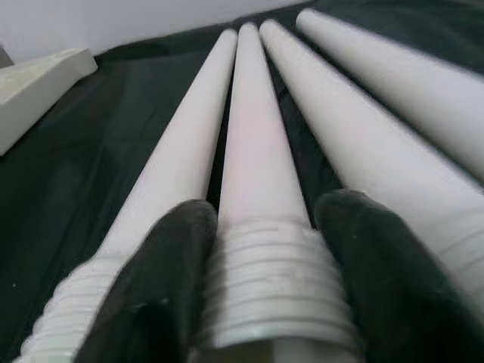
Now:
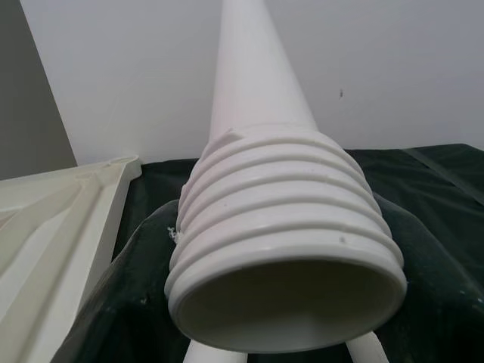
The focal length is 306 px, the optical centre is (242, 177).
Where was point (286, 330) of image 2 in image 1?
moved
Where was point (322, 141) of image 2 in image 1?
moved
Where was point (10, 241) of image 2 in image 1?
out of view
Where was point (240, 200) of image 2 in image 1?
moved
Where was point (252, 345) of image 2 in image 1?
moved
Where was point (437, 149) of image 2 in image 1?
out of view
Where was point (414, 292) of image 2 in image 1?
on the gripper
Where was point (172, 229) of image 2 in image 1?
on the gripper
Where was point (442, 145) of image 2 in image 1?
out of view
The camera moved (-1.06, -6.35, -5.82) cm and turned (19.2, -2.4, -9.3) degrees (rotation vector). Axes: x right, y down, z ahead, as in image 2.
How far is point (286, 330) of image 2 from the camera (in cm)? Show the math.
Same point in image 1: it moved, so can't triangulate
Depth by eye ≈ 6.8 cm
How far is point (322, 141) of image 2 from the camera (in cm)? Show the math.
Same point in image 1: it moved, so can't triangulate
Depth by eye ≈ 6.4 cm
